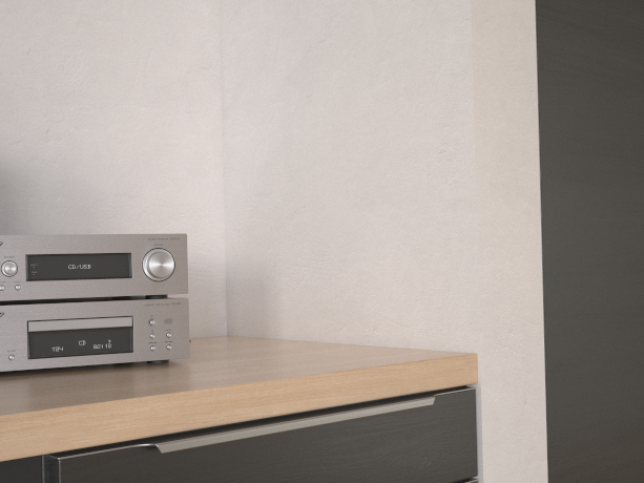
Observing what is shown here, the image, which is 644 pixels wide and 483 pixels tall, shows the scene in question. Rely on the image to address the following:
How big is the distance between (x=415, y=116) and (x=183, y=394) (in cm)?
60

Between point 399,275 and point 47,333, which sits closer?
point 47,333

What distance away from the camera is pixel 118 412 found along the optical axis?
3.03ft

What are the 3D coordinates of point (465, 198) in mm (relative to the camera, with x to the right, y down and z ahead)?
(202, -60, 1305)

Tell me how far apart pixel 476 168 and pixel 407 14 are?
0.27 metres

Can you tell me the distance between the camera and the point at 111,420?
0.92 metres

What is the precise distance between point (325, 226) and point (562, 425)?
487 mm

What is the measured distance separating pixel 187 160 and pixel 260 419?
0.74m

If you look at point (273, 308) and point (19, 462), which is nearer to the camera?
point (19, 462)

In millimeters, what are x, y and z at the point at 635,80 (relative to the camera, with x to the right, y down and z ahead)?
(533, -274, 1585)

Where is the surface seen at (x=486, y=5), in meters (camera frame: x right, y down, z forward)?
(0.23, -0.33, 1.32)

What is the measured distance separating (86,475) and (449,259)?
63cm

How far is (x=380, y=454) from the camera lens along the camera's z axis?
1160 millimetres

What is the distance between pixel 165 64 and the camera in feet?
5.47

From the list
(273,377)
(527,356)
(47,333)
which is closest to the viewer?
(273,377)

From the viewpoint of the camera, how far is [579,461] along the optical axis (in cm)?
144

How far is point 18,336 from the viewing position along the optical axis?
3.79 ft

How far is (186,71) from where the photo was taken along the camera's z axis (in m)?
1.70

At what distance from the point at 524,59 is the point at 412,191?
256mm

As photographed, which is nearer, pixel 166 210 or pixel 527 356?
pixel 527 356

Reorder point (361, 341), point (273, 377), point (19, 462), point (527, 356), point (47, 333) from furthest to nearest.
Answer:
point (361, 341) → point (527, 356) → point (47, 333) → point (273, 377) → point (19, 462)

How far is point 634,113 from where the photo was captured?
1.58 m

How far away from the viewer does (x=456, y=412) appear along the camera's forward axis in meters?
1.26
